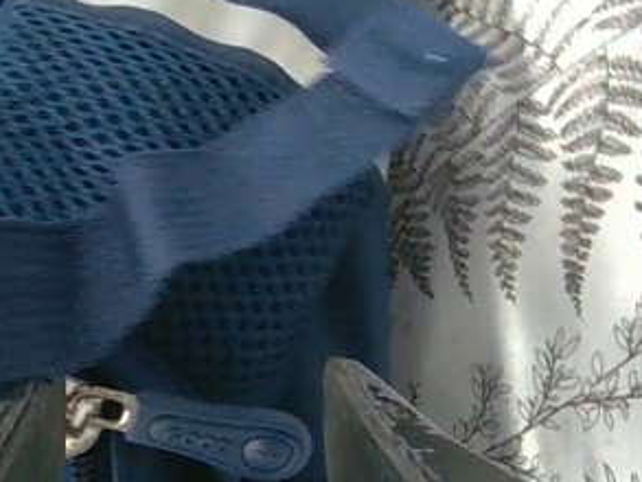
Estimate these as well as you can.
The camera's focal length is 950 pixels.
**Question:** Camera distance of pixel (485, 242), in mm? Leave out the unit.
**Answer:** 232

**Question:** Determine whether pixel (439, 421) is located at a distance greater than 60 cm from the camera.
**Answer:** No.

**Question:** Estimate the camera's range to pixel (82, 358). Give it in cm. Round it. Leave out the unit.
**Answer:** 14

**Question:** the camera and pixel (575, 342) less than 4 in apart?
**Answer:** No.

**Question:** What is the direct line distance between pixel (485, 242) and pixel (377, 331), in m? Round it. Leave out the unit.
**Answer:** 0.03

